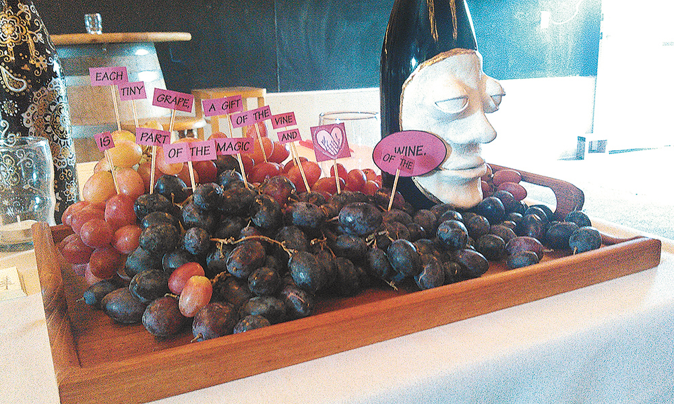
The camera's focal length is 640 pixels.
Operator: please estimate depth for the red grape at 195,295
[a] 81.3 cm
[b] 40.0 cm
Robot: [b] 40.0 cm
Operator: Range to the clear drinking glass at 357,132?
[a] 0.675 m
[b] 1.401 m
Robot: [a] 0.675 m
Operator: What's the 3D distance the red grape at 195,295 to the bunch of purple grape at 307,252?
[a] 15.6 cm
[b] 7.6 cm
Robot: [b] 7.6 cm
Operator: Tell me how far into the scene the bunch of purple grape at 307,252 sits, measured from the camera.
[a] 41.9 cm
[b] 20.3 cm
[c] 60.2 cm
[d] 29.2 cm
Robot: [a] 41.9 cm
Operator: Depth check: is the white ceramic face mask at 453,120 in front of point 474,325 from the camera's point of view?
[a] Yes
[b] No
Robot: [b] No
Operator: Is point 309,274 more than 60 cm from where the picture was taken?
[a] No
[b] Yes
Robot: [a] No
